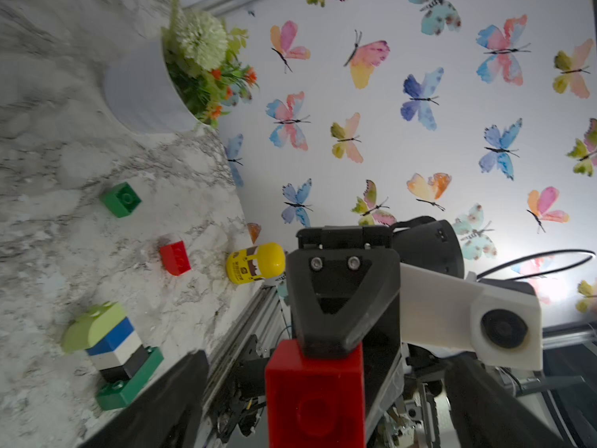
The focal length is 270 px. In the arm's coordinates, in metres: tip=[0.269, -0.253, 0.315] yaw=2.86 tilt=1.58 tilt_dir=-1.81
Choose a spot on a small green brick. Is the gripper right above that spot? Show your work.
Small green brick: at (116, 395)
Where the gripper would land: left of the image
Error right in the image ≈ 0.118 m
Error up in the image ≈ 0.118 m
Image right, in the arm's axes = (cos(yaw), sin(yaw)) = (cos(2.86), sin(2.86)) = (-0.961, 0.278)
Image up, in the arm's axes = (-sin(yaw), cos(yaw)) = (-0.278, -0.961)
Move = error right * image right + error up * image up = 0.118 * (-0.961, 0.278) + 0.118 * (-0.278, -0.961) = (-0.146, -0.081) m
New position = tip + move = (0.269, -0.253) + (-0.146, -0.081) = (0.123, -0.334) m
Distance to move = sqrt((-0.146)^2 + (-0.081)^2) = 0.167 m
Lined up (within 0.02 m)? 0.167 >= 0.02, so no
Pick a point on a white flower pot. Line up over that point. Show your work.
White flower pot: at (145, 103)
Where the gripper would land: left of the image
Error right in the image ≈ -0.139 m (measured parallel to the ground, though from here the point appears right of the landing spot)
Error up in the image ≈ 0.334 m
Image right, in the arm's axes = (cos(yaw), sin(yaw)) = (cos(2.86), sin(2.86)) = (-0.961, 0.278)
Image up, in the arm's axes = (-sin(yaw), cos(yaw)) = (-0.278, -0.961)
Move = error right * image right + error up * image up = -0.139 * (-0.961, 0.278) + 0.334 * (-0.278, -0.961) = (0.041, -0.360) m
New position = tip + move = (0.269, -0.253) + (0.041, -0.360) = (0.310, -0.613) m
Distance to move = sqrt(0.041^2 + (-0.360)^2) = 0.362 m
Lined up already (within 0.02 m)? 0.362 >= 0.02, so no
